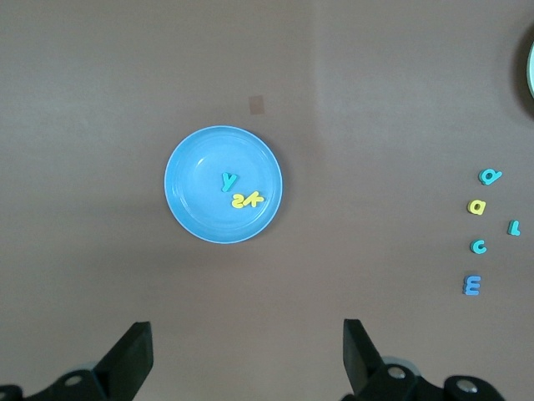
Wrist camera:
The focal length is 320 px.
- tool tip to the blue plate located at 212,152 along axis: 39.7cm.
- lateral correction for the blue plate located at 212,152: Left: 8.8cm.
